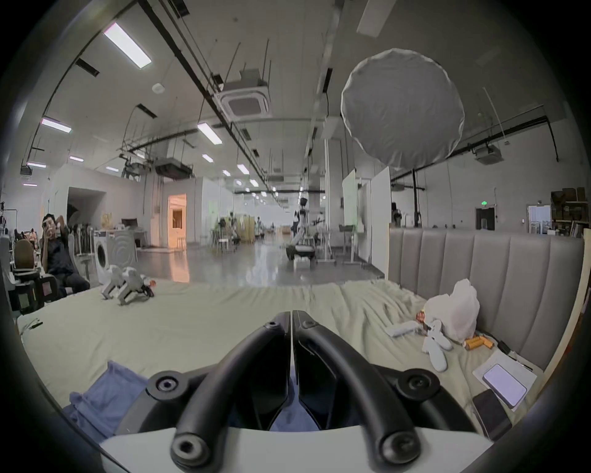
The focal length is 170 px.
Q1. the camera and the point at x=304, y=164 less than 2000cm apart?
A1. yes

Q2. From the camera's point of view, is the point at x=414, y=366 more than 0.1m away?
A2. yes

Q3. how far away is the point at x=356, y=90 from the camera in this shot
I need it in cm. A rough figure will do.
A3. 80cm

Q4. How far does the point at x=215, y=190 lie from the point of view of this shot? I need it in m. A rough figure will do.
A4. 7.10m

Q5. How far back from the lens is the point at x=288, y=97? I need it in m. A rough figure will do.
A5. 4.35m

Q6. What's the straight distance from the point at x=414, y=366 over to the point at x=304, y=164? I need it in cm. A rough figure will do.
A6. 811cm

